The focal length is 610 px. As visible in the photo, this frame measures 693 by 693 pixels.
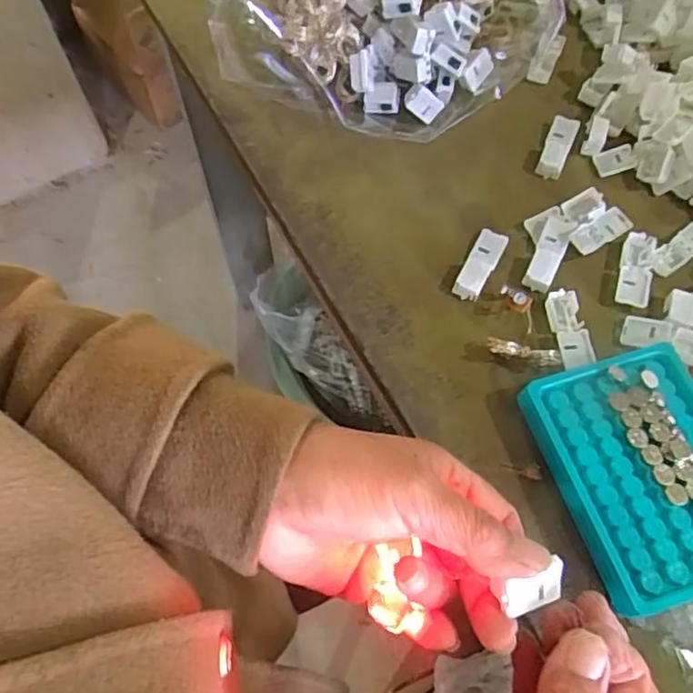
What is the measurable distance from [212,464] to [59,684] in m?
0.084

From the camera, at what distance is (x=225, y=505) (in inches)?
9.28

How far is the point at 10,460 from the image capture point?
0.630 feet

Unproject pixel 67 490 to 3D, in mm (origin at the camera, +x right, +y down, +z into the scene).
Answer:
(-94, 48, 206)

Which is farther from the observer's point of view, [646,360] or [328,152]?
[328,152]

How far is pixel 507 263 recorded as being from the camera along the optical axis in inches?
16.28

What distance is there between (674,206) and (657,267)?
0.058 m

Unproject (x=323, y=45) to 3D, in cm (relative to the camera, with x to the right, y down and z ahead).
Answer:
(-1.7, -21.5, 43.9)

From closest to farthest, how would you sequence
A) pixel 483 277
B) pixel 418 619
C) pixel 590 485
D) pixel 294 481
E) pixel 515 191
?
pixel 294 481 → pixel 418 619 → pixel 590 485 → pixel 483 277 → pixel 515 191

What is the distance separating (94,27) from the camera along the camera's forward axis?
4.182 feet

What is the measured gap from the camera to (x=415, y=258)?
0.414 metres

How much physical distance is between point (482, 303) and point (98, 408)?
25.3cm

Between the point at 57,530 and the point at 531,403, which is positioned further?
the point at 531,403

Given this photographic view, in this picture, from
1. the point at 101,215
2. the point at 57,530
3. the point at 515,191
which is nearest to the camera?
the point at 57,530

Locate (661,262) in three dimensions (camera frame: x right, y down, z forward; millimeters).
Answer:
(210, -56, 409)

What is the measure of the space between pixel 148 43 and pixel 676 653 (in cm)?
124.7

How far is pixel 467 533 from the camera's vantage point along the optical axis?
0.230m

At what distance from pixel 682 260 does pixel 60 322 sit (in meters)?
0.379

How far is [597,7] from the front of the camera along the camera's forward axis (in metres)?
0.507

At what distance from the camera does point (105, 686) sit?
0.192 metres

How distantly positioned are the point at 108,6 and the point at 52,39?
0.228 metres

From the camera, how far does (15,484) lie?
0.193 m

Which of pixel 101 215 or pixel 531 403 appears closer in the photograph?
pixel 531 403
